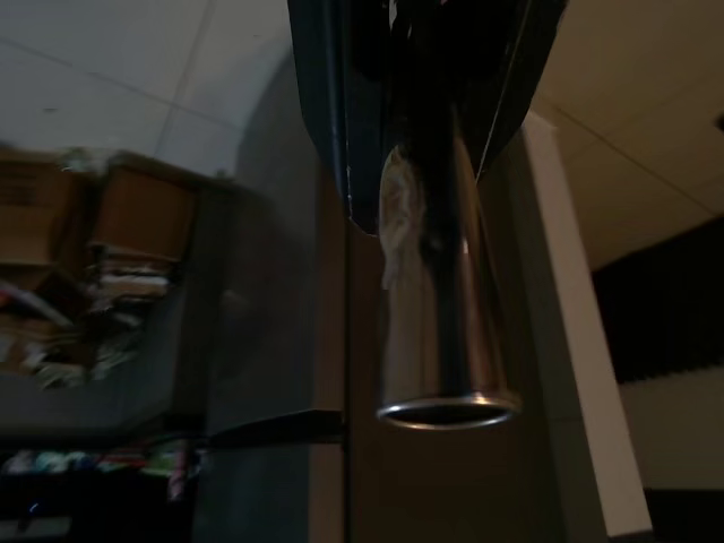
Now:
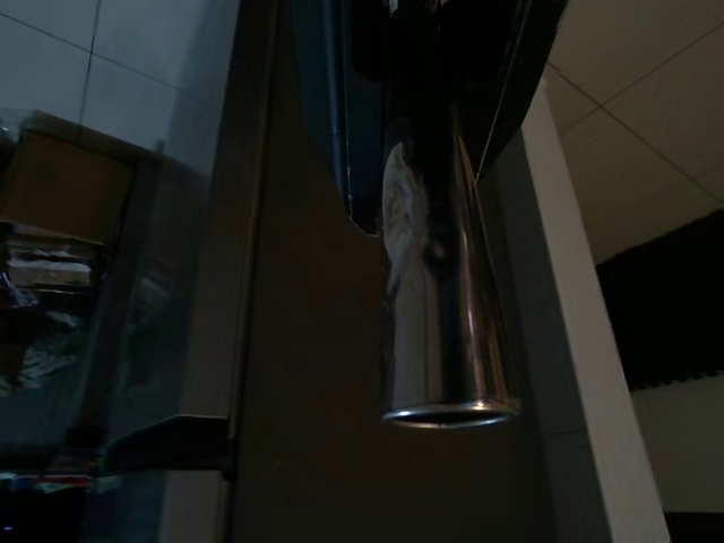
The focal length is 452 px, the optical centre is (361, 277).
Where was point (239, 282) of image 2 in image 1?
[339, 314]
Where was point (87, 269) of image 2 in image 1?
[165, 282]
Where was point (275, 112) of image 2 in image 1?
hidden
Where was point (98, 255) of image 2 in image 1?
[175, 269]
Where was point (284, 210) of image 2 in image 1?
[364, 258]
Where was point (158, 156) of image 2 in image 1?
[219, 183]
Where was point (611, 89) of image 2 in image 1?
[609, 127]
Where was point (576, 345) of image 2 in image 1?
[576, 351]
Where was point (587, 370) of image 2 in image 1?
[585, 370]
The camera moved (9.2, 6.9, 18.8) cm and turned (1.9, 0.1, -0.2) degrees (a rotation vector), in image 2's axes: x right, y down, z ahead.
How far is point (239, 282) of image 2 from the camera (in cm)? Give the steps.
Same point in image 1: (339, 314)
Lens distortion: small
Corrected for the turn = (339, 314) rotated by (-1.9, -0.1, 0.2) degrees = (338, 329)
Shift in x = 338 - 239 = 99 px
Pixels from centre = 338 - 361 = -23 px
Depth = (focal length * move right - pixels from centre * move ahead) / shift = (452 * 9.2 - (-23) * 18.8) / 99 = (4158.4 - (-432.4)) / 99 = 4590.8 / 99 = 46.4 cm
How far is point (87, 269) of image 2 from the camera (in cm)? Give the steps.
Same point in image 1: (165, 282)
Lens distortion: small
Corrected for the turn = (165, 282) rotated by (-1.9, -0.1, 0.2) degrees = (164, 296)
Shift in x = 164 - 87 = 77 px
Pixels from centre = 164 - 361 = -197 px
Depth = (focal length * move right - pixels from centre * move ahead) / shift = (452 * 9.2 - (-197) * 18.8) / 77 = (4158.4 - (-3703.6)) / 77 = 7862 / 77 = 102.1 cm
